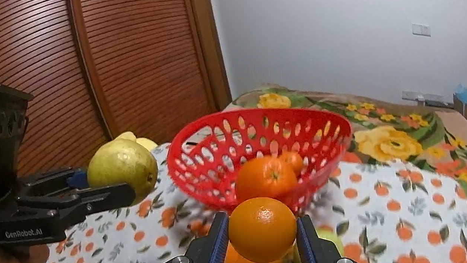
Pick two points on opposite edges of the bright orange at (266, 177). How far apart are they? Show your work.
Actual size ≈ 7.0 cm
Edges: (235, 182), (294, 173)
Apparent size = √((294 − 235)² + (182 − 173)²) = 60 px
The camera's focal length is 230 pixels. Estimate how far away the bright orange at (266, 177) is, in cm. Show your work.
Depth = focal length × actual size ÷ apparent size = 230 × 7.0 ÷ 60 = 26.8 cm
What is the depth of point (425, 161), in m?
0.724
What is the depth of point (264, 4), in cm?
181.7
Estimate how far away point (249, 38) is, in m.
2.098
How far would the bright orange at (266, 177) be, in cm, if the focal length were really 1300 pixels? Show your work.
Depth = focal length × actual size ÷ apparent size = 1300 × 7.0 ÷ 60 = 151.7 cm
